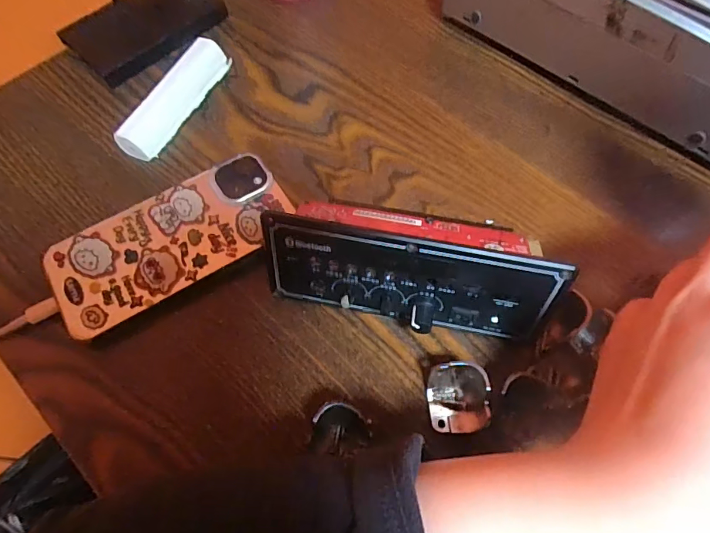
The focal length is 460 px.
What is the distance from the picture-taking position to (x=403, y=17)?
379 millimetres

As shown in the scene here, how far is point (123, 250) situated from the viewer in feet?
0.876

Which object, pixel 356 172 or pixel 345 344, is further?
pixel 356 172

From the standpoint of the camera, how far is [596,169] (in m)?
0.311

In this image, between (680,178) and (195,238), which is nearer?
(195,238)

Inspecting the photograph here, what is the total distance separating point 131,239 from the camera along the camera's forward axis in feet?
0.889

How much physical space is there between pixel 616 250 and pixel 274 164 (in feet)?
0.741

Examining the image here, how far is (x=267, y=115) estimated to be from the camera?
33.0cm

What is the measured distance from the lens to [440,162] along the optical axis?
1.036 feet

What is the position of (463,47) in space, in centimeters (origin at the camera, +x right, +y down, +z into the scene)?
(8.6, -17.3, 36.1)

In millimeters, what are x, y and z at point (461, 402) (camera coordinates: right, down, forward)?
(56, 71, 240)

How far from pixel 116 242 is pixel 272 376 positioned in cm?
12.2

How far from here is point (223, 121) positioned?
325mm

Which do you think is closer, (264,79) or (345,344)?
(345,344)

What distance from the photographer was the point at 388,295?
0.248 metres

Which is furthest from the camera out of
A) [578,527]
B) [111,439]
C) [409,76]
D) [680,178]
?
[409,76]

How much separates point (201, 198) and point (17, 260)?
0.111 m

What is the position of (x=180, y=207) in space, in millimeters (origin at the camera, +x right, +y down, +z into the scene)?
(-108, -37, 283)

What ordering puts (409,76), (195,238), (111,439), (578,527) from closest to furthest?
(578,527), (111,439), (195,238), (409,76)

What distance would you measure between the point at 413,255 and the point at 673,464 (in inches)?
4.99

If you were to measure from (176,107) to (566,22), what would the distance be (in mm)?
269

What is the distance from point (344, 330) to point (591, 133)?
0.227m

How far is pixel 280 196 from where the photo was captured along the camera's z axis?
289mm
